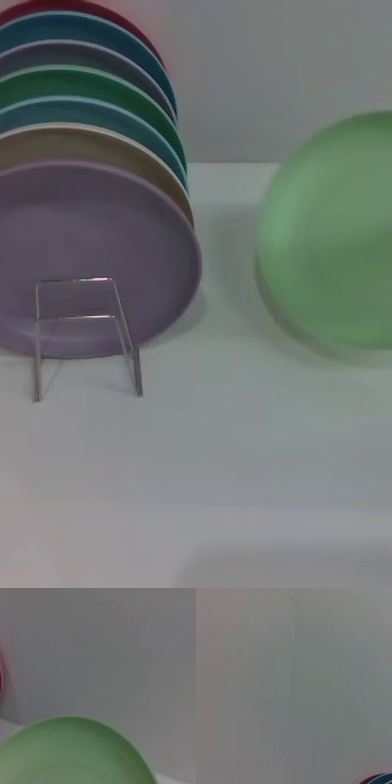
Out of point (8, 676) and point (49, 646), closest to the camera is point (49, 646).
As the crow flies, point (8, 676) to the white wall at pixel (121, 649) is 17.8 cm.
As the crow flies, point (49, 646) to point (177, 689) is 16.6 cm.
Judging by eye, point (177, 689) is 28.6 cm from the camera.
The image puts the white wall at pixel (121, 649) at a depth of 28.5 cm.
Measured from the camera, point (92, 610) is 27.4 cm away.
From the viewpoint of this photo, point (187, 684) is 27.9 cm away.
Along the camera's viewing axis, point (144, 667) is 28.6 cm out.
